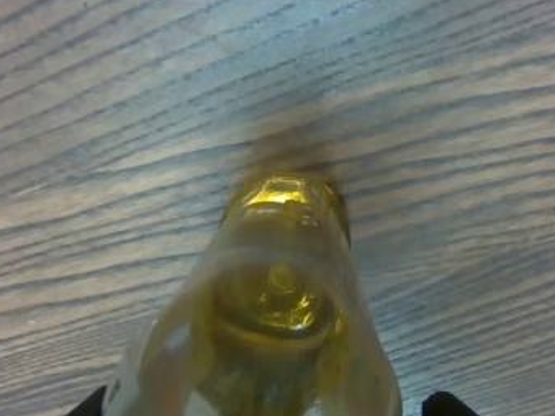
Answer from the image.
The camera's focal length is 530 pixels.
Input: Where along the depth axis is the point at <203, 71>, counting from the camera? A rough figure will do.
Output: 7 inches
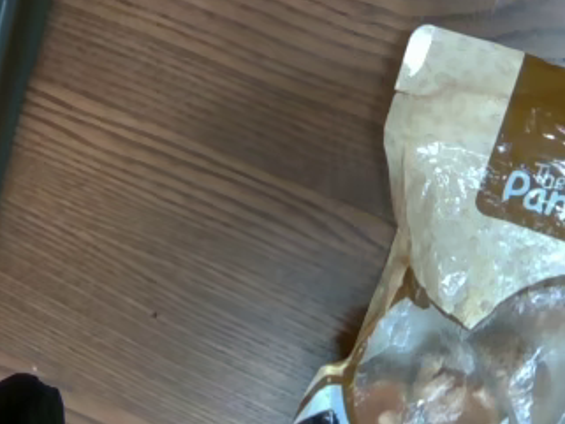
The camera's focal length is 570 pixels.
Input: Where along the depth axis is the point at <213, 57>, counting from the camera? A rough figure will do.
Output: 11 inches
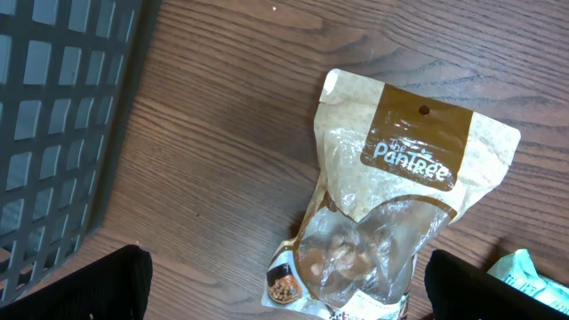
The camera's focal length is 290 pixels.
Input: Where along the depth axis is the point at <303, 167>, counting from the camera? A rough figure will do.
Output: 11 inches
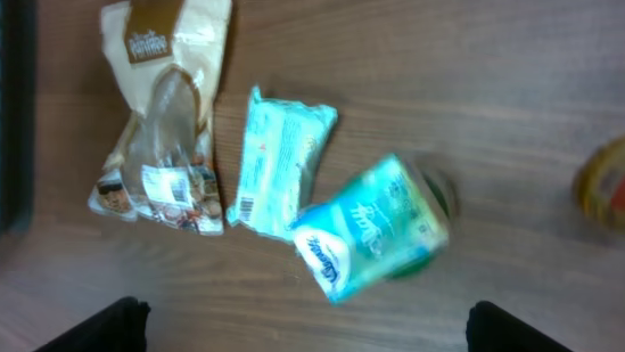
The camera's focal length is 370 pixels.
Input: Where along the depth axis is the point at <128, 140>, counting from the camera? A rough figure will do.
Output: 15 inches
